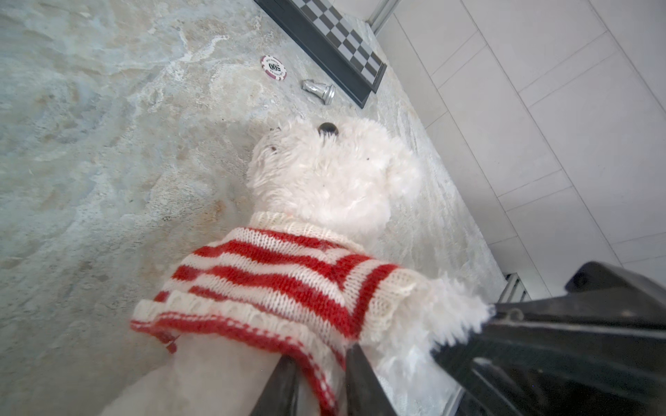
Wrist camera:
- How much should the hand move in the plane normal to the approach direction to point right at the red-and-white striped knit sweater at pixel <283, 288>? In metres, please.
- Left 0.015 m / up 0.021 m
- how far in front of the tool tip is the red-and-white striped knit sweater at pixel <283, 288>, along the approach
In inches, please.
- 0.5 in
